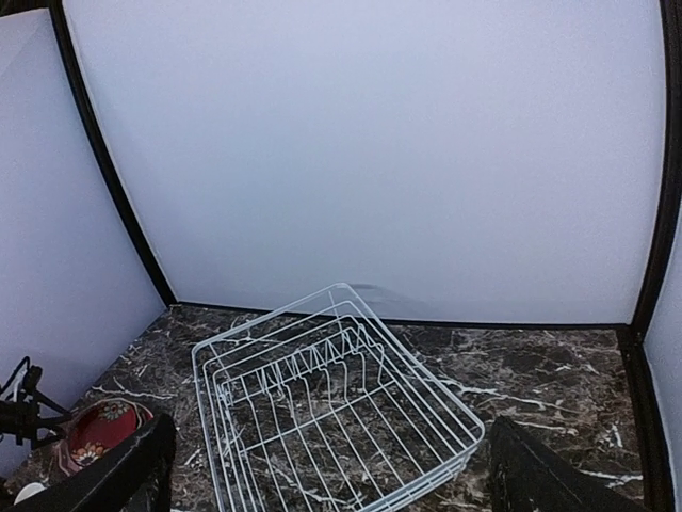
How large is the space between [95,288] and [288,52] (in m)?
0.74

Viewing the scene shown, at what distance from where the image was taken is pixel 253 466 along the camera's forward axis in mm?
492

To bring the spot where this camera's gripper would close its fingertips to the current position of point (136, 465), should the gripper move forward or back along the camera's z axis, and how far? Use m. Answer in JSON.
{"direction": "back", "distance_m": 0.024}

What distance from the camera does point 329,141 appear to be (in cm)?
59.4

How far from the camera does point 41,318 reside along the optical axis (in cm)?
66.9

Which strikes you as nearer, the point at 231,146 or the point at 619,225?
the point at 619,225

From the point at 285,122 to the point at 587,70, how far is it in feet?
1.62

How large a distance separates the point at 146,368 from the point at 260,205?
471 mm

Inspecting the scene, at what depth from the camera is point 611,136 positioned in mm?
404

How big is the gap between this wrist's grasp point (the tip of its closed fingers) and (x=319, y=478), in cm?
44.7

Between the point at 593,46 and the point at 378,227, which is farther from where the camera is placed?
the point at 378,227

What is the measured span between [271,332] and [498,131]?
0.60 meters

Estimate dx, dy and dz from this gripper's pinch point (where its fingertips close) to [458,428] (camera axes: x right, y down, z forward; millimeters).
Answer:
(185, 197, 376)

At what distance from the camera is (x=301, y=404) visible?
587 millimetres

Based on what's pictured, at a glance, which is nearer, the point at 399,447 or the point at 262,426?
the point at 399,447

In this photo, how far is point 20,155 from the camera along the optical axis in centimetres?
61.7

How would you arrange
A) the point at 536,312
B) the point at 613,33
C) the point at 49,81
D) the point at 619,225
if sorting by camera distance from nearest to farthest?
the point at 613,33
the point at 619,225
the point at 536,312
the point at 49,81

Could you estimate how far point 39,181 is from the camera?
2.200ft

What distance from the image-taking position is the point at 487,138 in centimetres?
49.0

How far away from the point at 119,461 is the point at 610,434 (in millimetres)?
571

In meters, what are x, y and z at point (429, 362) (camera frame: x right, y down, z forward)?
(0.171, 0.182, 0.600)

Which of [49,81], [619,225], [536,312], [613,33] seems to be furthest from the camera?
[49,81]

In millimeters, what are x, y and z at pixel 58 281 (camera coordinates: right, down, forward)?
(-668, 59, 720)

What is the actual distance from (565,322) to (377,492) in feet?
1.51

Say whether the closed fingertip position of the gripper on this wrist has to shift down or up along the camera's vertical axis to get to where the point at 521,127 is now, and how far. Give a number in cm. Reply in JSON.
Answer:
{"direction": "up", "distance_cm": 24.0}

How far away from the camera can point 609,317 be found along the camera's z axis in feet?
1.79

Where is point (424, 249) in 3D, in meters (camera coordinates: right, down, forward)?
(0.165, -0.014, 0.632)
